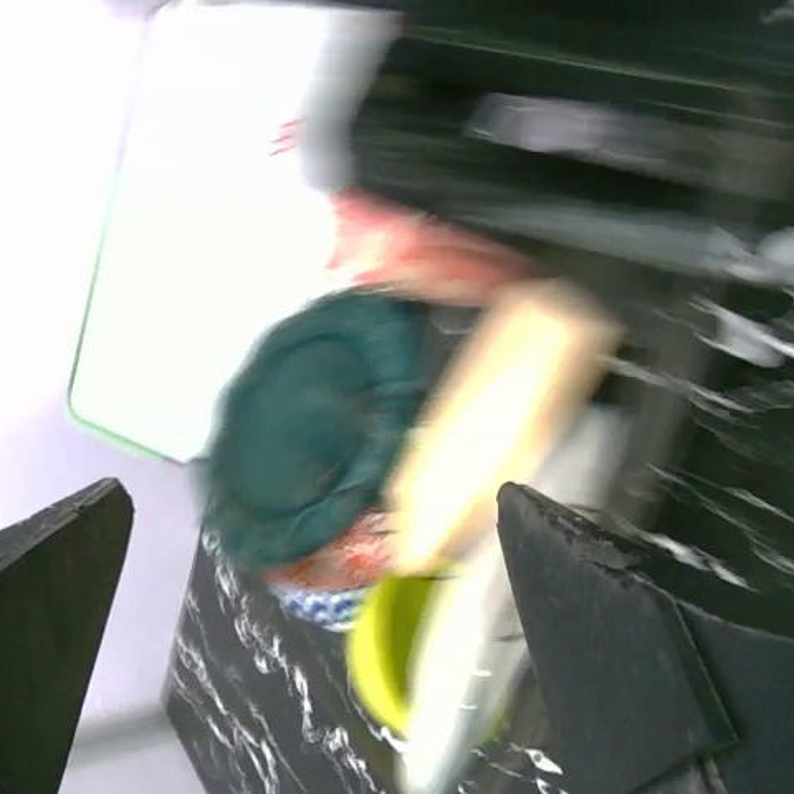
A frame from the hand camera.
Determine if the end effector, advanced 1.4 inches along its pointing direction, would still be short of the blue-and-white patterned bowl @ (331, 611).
Yes.
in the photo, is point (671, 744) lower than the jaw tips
Yes.
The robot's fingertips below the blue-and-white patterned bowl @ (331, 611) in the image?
No.
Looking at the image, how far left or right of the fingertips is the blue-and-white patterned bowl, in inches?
Right by 0.3 inches.
